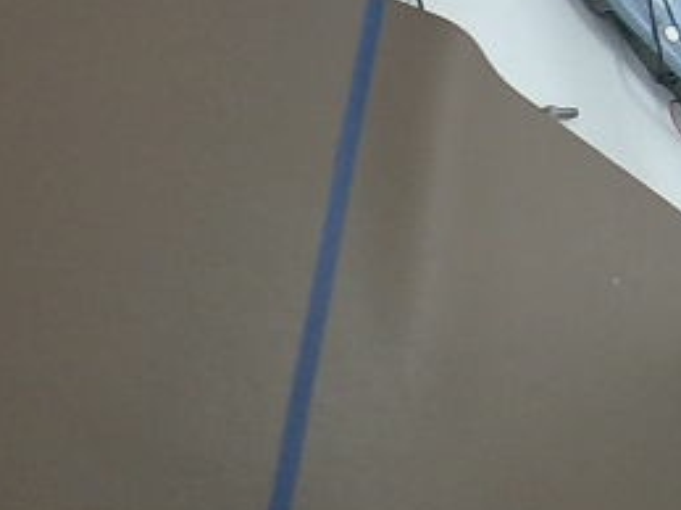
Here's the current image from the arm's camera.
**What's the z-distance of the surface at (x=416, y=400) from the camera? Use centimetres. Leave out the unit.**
55.8

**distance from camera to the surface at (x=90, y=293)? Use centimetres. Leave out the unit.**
47.7

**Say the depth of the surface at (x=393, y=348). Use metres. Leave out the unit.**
0.564

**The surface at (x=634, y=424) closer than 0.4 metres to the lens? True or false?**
false

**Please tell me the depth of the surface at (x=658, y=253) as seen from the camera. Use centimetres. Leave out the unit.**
74.6

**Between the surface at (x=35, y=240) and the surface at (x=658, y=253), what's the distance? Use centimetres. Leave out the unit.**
41.5

